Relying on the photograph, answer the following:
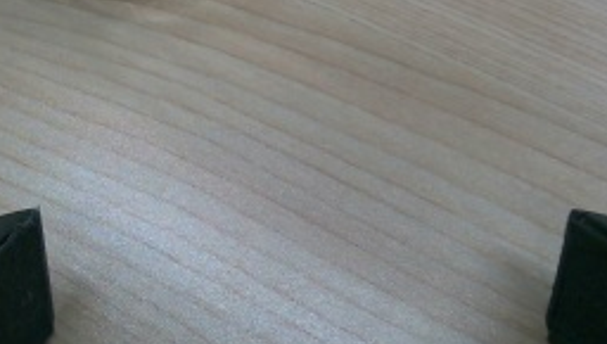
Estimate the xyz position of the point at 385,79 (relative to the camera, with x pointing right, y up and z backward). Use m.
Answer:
(0.019, 0.021, -0.124)

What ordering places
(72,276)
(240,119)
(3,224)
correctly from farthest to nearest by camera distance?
(240,119) → (72,276) → (3,224)

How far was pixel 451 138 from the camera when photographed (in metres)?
0.12

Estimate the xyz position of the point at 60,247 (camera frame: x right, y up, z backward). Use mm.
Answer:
(-47, -15, -96)

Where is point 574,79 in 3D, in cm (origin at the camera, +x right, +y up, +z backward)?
(6.3, 2.2, -12.8)

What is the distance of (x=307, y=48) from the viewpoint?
0.13m

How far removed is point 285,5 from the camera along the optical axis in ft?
0.44

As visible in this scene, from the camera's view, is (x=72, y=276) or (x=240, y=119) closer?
(x=72, y=276)

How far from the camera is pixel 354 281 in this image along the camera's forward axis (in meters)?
0.10

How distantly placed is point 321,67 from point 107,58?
51 mm

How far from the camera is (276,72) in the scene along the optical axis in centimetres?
12.2

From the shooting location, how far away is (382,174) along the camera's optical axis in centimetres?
11.0

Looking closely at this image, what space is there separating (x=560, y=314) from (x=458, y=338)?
0.02m

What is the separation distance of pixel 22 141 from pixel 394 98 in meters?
0.08

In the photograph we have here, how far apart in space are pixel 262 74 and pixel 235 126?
0.052 feet

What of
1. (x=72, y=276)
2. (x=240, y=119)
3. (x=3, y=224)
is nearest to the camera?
(x=3, y=224)

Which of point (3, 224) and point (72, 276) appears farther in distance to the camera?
point (72, 276)

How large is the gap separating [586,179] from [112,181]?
0.10 meters

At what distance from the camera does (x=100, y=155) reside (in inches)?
4.20

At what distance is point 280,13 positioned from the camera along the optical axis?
13.2 cm

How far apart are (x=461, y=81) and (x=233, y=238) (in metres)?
0.07

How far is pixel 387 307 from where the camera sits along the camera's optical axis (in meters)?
0.10
